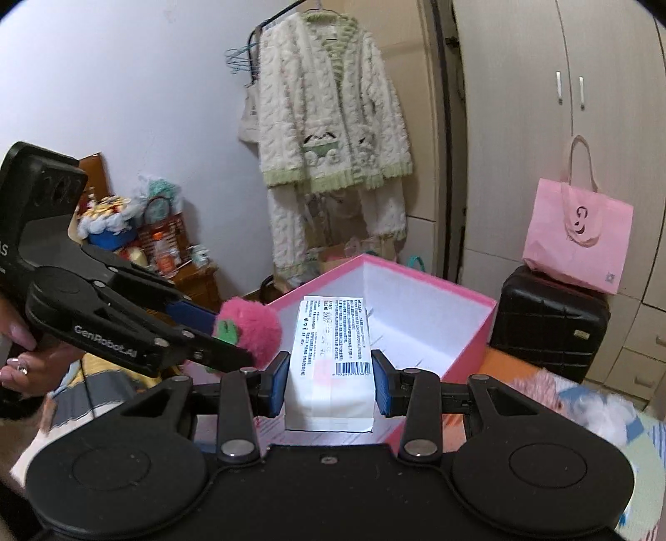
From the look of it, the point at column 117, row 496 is 3.5 cm from the camera.
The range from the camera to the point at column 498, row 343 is 84.2 cm.
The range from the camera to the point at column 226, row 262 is 156.1 cm.
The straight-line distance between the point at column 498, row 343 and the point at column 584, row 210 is 48.2 cm.
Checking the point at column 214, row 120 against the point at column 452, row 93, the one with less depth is the point at column 452, row 93.
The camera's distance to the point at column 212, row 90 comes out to 116.3 cm.
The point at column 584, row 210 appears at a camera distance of 61.9 cm.
